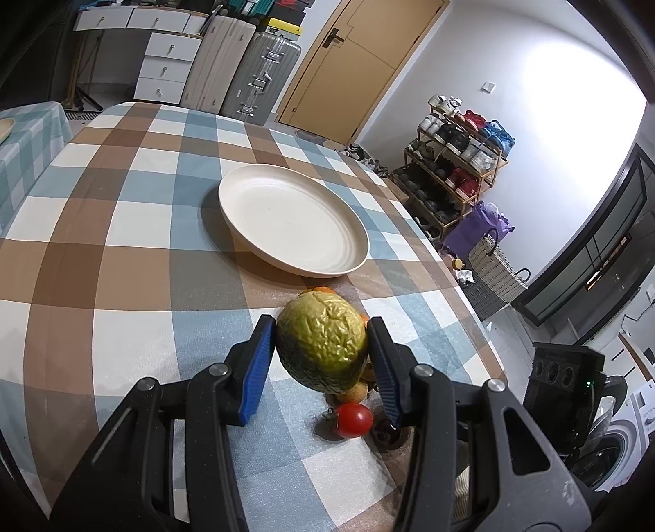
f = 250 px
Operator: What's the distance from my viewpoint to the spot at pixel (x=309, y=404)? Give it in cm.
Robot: 19.5
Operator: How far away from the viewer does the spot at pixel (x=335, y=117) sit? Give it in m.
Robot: 2.603
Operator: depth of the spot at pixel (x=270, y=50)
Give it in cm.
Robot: 135.7
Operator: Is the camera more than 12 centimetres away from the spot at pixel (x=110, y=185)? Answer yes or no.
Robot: yes
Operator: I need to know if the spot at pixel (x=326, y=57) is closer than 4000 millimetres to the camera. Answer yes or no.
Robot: yes
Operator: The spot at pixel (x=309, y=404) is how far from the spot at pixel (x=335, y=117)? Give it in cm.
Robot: 297.9
